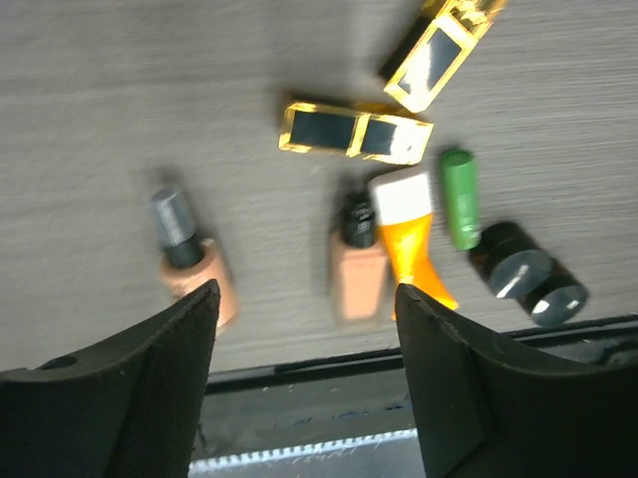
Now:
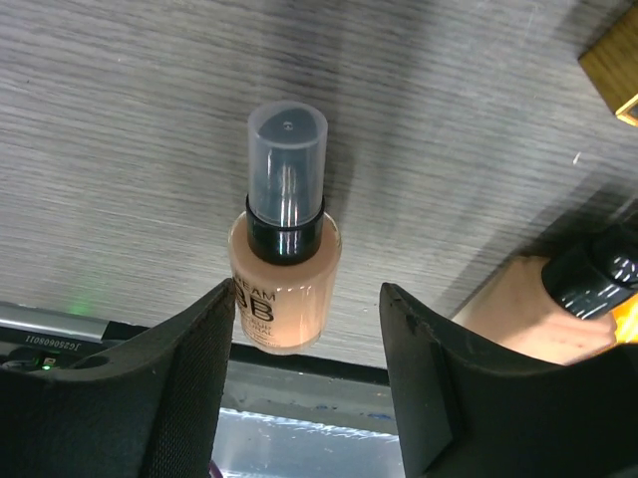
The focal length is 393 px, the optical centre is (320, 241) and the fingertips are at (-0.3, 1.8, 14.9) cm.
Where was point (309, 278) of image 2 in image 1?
[202, 270]
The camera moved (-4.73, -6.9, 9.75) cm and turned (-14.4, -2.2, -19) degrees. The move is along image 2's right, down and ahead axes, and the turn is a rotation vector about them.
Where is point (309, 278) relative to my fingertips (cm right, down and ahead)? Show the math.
Match in image 1: (202, 270)
Lens distortion: small
With the camera's turn undone = (202, 270) rotated by (14.4, 2.2, 19) degrees = (229, 134)
Parallax in y = 134 - 278 = -144 px
Pixels from centre = 134 - 241 = -107 px
Depth = (focal length * move down - pixels from centre * move ahead) / parallax = (393 * (-6.9) - (-107) * 9.75) / (-144) = (-2711.7 - (-1043.25)) / (-144) = -1668.45 / (-144) = 11.6 cm
Right of the camera = (x - centre x) * depth / focal length = (309 - 320) * 11.6 / 393 = -0.3 cm
Down from the camera = (y - centre y) * depth / focal length = (278 - 241) * 11.6 / 393 = 1.1 cm
Offset = (right, down, depth) - fingertips = (-0.3, 1.1, 11.6) - (-0.3, 1.8, 14.9) = (0.0, -0.7, -3.3) cm
Would closing now pinch that exact spot? no
